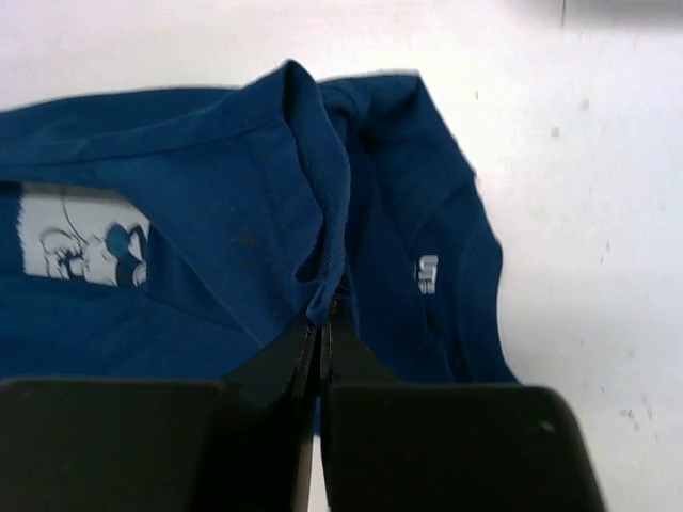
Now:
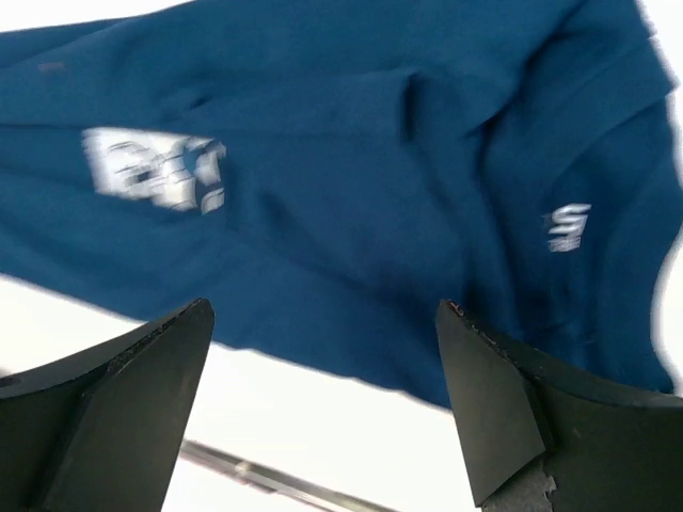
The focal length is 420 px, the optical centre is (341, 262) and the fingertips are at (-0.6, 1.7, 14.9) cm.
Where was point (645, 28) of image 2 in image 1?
[450, 136]
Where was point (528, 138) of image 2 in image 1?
[391, 211]
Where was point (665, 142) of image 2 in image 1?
[476, 210]
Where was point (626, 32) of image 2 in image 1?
[440, 139]
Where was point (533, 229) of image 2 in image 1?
[404, 276]
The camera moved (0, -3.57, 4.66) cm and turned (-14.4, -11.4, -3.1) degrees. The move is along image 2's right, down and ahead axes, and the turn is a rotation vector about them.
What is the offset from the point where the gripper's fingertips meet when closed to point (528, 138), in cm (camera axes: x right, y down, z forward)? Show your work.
Match in image 1: (391, 211)
Lens distortion: small
Without the rotation = (391, 211) rotated by (14.4, 11.4, 3.1) degrees = (492, 98)
Parallax in y = 98 - 138 = -40 px
Pixels from centre = 98 - 262 = -164 px
Depth = (focal length · move down - pixels from centre · move ahead) / parallax = (420 · (-3.57) - (-164) · 4.66) / (-40) = (-1499.4 - (-764.24)) / (-40) = -735.16 / (-40) = 18.4 cm
Right of the camera = (x - centre x) · depth / focal length = (528 - 341) · 18.4 / 420 = 8.2 cm
Down from the camera = (y - centre y) · depth / focal length = (138 - 262) · 18.4 / 420 = -5.4 cm
Offset = (right, down, depth) - fingertips = (8.2, -5.4, 18.4) - (-0.6, 1.7, 14.9) = (8.8, -7.1, 3.5) cm
Would the fingertips close on that exact spot? no
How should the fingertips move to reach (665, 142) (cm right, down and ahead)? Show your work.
Match in image 1: (476, 210)
Lens distortion: small
Without the rotation = (476, 210) rotated by (14.4, 11.4, 3.1) degrees = (596, 97)
Parallax in x = 596 - 665 = -69 px
Pixels from centre = 596 - 341 = 255 px
Depth = (focal length · move right - pixels from centre · move ahead) / parallax = (420 · 0 - 255 · 4.66) / (-69) = (0 - 1188.3) / (-69) = -1188.3 / (-69) = 17.2 cm
Right of the camera ≈ 13.5 cm
Down from the camera ≈ -5.0 cm
Offset = (right, down, depth) - fingertips = (13.5, -5.0, 17.2) - (-0.6, 1.7, 14.9) = (14.1, -6.7, 2.3) cm
Would the fingertips close on that exact spot? no
